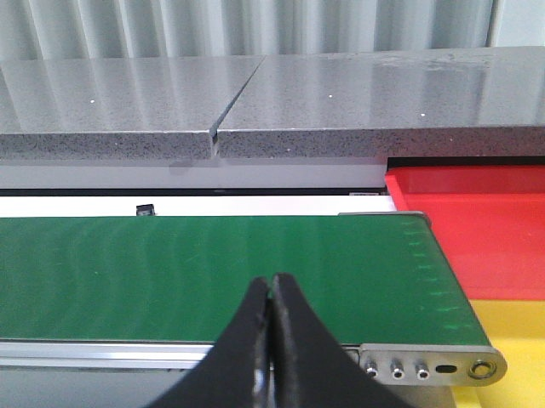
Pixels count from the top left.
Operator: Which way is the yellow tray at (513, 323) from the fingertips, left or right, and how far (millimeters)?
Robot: 183mm right
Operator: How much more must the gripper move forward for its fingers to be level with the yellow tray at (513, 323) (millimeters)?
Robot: 173mm
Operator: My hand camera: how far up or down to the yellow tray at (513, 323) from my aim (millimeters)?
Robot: 136mm down
